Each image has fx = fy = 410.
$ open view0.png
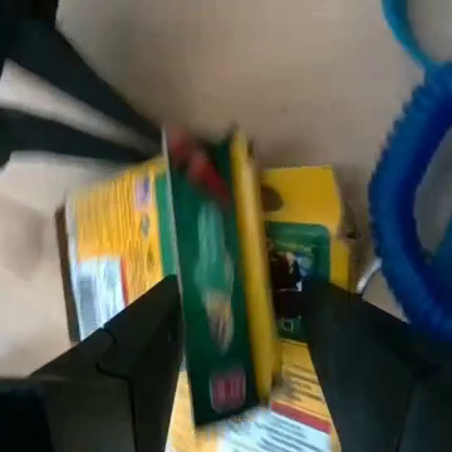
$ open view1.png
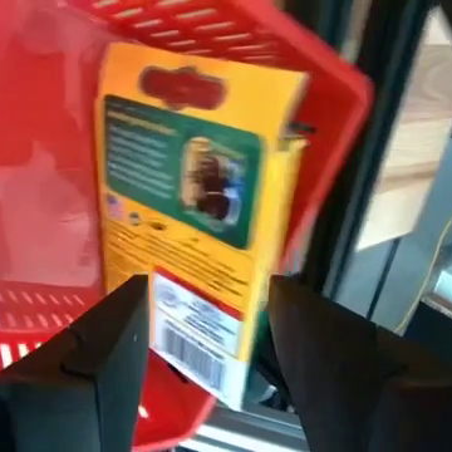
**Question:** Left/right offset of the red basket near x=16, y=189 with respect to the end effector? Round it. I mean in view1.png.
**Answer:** Roughly 0.07 metres to the left for the red basket near x=16, y=189.

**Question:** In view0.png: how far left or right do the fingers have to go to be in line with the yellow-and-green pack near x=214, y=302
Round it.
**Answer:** About 0.01 metres to the left, I think.

